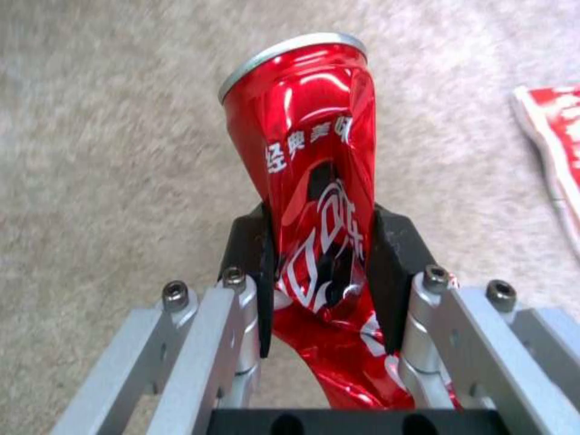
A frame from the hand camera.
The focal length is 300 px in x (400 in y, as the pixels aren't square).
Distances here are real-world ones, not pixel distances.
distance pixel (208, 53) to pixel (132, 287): 15.0 centimetres
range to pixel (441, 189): 25.9 centimetres
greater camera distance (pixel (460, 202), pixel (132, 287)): Pixel (460, 202)
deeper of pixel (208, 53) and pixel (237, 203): Pixel (208, 53)
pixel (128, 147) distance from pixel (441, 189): 24.8 centimetres
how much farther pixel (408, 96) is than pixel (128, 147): 9.9 centimetres
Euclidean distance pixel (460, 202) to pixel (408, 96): 9.1 centimetres
